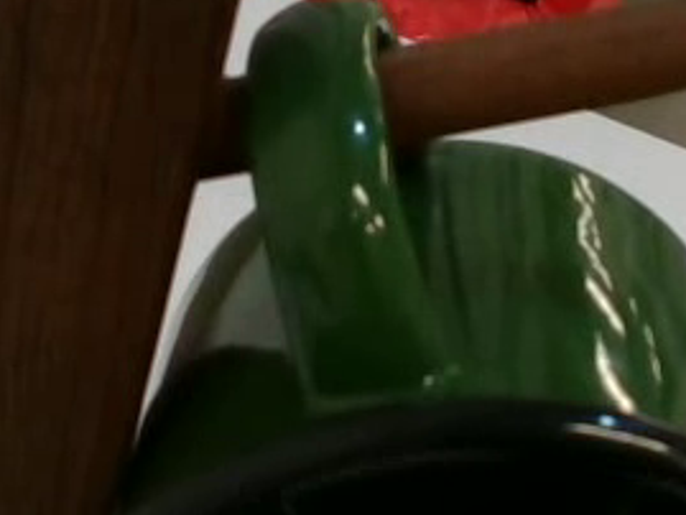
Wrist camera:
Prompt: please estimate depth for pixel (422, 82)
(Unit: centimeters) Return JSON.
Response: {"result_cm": 14.8}

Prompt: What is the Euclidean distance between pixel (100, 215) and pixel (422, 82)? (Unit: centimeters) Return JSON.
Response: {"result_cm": 3.2}

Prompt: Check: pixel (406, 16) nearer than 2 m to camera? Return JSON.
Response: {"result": true}

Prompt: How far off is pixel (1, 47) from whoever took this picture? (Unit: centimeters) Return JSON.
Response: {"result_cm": 14.0}

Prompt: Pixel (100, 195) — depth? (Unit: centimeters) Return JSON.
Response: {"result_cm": 14.6}

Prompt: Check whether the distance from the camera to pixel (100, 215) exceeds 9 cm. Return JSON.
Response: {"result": true}

